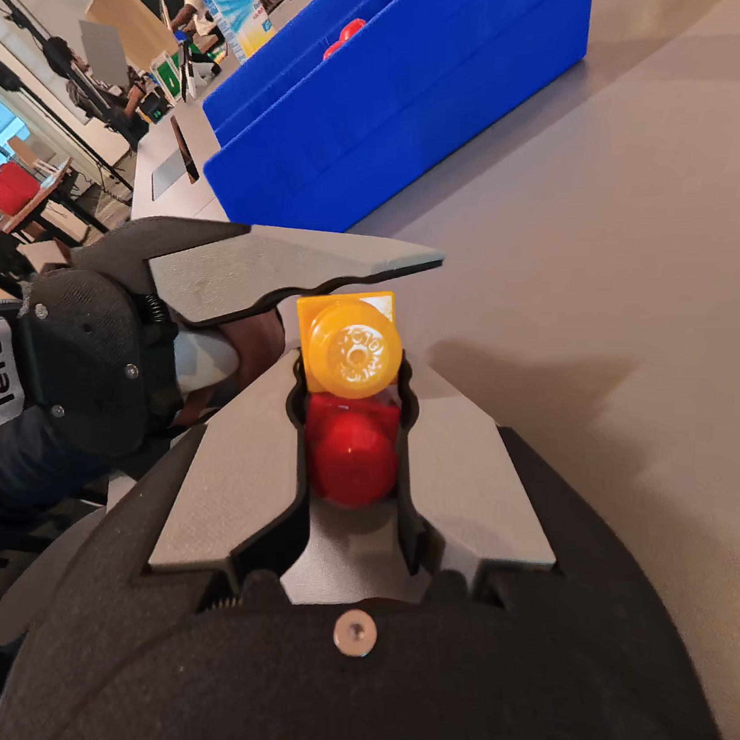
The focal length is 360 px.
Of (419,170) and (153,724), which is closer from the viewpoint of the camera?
(153,724)

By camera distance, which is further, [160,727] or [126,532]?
[126,532]

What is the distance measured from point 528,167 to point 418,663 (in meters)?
0.281

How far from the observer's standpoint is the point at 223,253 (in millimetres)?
122

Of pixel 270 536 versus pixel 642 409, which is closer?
pixel 270 536

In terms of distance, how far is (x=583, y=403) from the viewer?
0.152 m

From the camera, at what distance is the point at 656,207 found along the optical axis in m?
0.186

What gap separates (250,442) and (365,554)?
0.328ft

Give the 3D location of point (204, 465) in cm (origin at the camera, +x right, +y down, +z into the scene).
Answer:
(-3.8, 2.2, 7.9)

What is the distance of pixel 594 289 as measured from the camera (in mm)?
177

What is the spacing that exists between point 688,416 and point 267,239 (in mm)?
160

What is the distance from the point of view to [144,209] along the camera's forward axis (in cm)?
73.1

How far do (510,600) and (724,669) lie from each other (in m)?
0.095

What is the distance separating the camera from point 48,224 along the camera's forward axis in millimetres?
3190

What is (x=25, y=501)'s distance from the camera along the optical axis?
27.5 centimetres

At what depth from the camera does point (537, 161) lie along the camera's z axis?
245 mm

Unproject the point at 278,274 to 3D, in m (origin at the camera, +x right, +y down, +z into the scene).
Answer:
(-0.031, -0.032, 0.121)

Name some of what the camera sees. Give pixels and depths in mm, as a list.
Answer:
- yellow block [352, 352]: 97 mm
- blue bin [389, 112]: 255 mm
- red block [352, 459]: 103 mm
